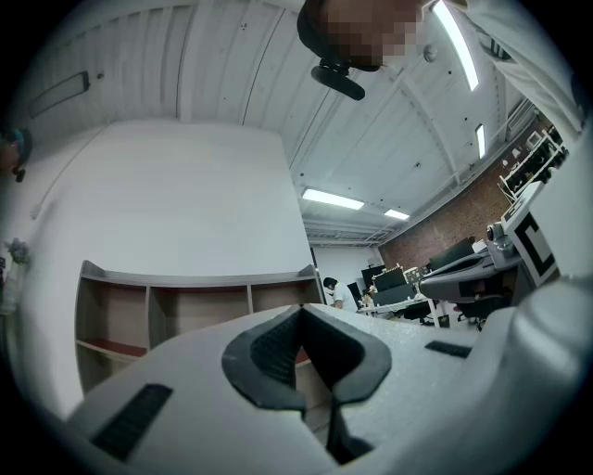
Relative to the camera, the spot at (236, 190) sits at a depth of 0.750 metres.
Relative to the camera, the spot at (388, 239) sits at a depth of 5.216 metres.
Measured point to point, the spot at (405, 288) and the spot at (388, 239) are 3.928 metres apart.
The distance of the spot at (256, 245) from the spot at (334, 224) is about 3.129 metres.
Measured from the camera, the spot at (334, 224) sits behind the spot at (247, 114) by 2.364 metres.
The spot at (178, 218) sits 0.523 metres from the camera.
